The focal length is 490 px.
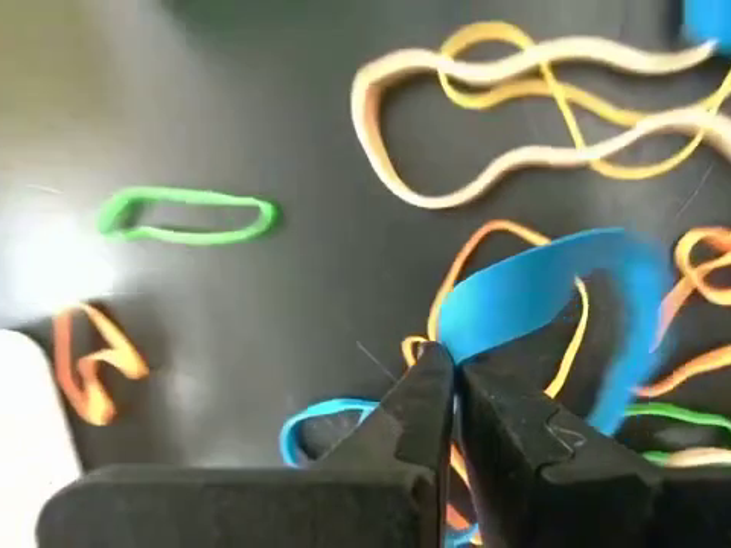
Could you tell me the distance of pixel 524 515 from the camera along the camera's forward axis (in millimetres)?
60

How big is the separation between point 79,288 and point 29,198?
0.162 feet

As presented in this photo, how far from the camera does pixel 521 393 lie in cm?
7.8

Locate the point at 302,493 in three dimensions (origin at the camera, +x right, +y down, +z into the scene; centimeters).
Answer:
(-0.4, 1.6, 3.5)

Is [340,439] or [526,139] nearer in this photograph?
[526,139]

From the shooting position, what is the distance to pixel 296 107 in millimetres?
191

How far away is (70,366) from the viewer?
0.243 m

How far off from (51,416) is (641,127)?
0.279m

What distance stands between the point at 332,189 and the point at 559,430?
141 millimetres

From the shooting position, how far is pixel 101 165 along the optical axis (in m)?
0.228

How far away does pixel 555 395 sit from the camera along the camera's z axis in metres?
0.166

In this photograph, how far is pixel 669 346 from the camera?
0.152 meters

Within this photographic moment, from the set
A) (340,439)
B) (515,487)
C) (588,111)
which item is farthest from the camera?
(340,439)

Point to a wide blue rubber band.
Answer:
(536,289)

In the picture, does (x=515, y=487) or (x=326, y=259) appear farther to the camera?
(x=326, y=259)

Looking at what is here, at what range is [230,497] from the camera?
36 mm

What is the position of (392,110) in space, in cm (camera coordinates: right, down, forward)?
(1.0, -5.9, 17.8)

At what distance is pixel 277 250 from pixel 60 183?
0.378 feet
